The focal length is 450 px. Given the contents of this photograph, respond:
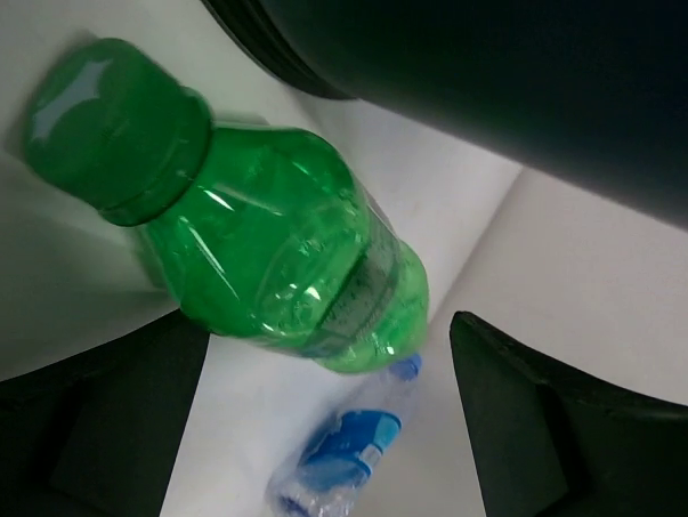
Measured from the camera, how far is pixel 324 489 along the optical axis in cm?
32.7

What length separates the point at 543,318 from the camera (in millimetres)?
560

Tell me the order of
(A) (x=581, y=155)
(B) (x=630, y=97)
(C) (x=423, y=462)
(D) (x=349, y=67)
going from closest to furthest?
(B) (x=630, y=97)
(A) (x=581, y=155)
(D) (x=349, y=67)
(C) (x=423, y=462)

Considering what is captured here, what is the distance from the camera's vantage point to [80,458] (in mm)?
80

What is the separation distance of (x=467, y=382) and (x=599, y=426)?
0.067 m

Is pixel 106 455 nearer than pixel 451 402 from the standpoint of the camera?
Yes

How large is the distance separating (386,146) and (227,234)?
14.5 cm

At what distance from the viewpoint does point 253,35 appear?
0.404 ft

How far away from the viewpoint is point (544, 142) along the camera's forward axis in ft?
0.338

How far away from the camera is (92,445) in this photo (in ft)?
0.274

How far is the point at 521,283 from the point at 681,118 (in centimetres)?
53.5

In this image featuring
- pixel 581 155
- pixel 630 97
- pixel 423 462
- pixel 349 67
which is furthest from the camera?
pixel 423 462

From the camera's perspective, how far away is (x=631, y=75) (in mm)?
74

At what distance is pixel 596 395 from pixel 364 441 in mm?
306

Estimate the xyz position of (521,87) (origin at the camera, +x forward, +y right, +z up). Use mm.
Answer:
(91, 36, 35)

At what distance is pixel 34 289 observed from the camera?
0.349 feet

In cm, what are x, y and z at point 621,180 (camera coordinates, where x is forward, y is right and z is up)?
(10.0, 6.2, 1.7)

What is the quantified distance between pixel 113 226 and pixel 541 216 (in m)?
0.579

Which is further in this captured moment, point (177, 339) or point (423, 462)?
point (423, 462)

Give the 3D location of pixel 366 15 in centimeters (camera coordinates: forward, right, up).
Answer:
(9.9, 0.5, 5.3)

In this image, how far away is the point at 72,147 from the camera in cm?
8.8

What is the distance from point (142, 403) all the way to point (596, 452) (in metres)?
0.093
